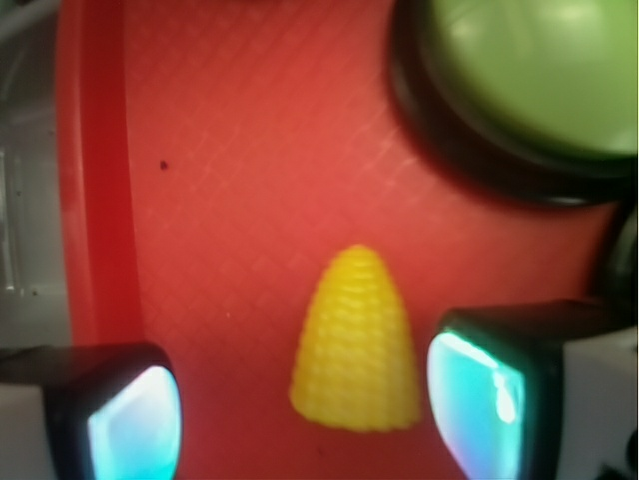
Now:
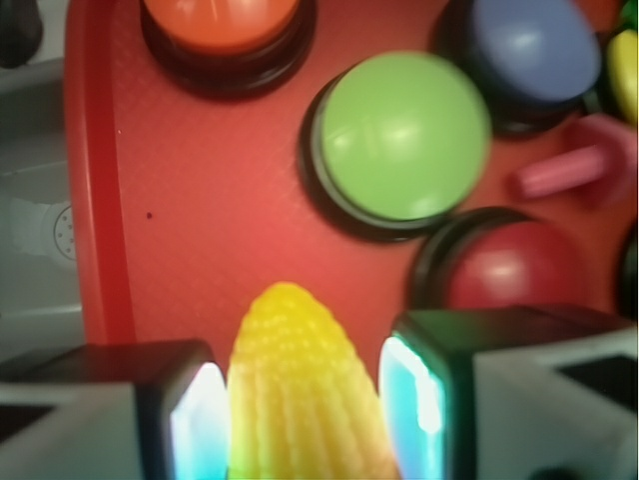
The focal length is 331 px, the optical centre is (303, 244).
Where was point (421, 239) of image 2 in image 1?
[613, 207]
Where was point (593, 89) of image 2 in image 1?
out of view
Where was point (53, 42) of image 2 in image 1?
out of view
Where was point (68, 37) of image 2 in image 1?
out of view
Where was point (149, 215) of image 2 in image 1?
[163, 164]
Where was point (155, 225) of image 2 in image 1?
[171, 179]
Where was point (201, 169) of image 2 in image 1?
[235, 92]
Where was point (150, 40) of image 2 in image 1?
out of view
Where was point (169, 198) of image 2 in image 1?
[190, 139]
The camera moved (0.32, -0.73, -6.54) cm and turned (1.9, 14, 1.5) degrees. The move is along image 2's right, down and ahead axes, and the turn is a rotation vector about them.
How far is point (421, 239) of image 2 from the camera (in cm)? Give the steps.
Match in image 1: (613, 207)
Lens distortion: too large to triangulate
Depth ≈ 16.6 cm
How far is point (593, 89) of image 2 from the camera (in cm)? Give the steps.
Match in image 1: out of view, so can't triangulate
Depth ≈ 15.9 cm
